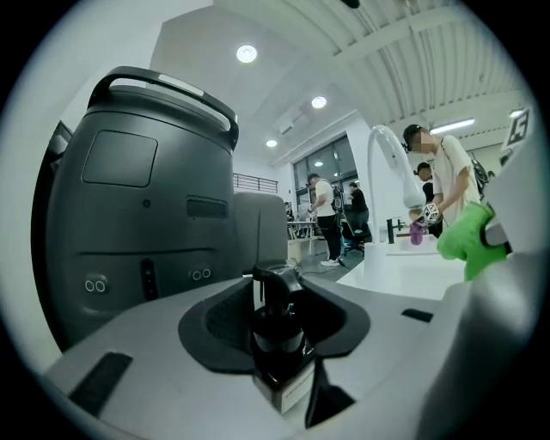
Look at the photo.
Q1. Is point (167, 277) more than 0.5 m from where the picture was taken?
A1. no

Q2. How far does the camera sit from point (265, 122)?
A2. around 4.37 m

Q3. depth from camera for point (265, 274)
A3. around 0.09 m

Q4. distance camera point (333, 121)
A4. around 3.99 m

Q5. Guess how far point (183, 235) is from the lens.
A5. around 0.25 m

